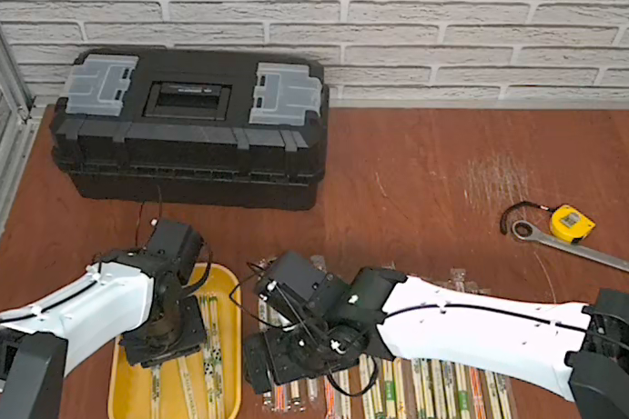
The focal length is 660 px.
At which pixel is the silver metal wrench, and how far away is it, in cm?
(527, 232), 105.3 cm
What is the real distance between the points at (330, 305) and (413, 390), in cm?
29.5
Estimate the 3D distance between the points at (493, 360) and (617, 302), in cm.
10.8
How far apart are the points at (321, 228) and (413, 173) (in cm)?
19.7
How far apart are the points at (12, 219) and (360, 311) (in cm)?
69.8
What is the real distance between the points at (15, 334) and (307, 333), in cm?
31.8
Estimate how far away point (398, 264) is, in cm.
101.2
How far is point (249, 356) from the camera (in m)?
0.764
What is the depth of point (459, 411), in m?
0.876
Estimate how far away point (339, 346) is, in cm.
62.1
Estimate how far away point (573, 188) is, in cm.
111.7
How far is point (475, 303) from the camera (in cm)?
57.1
